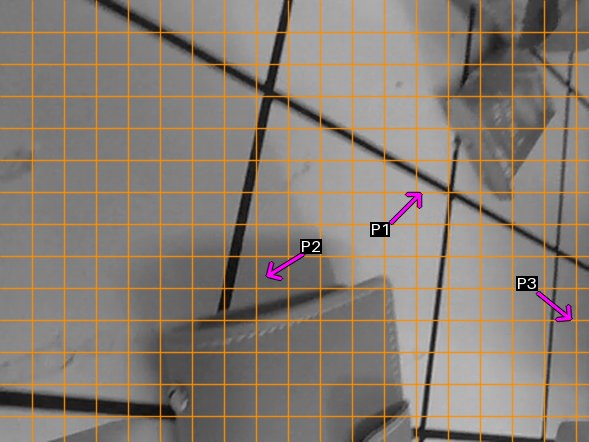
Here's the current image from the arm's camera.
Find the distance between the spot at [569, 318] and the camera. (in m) 0.307 metres
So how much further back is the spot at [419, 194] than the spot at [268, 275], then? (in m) 0.050 metres
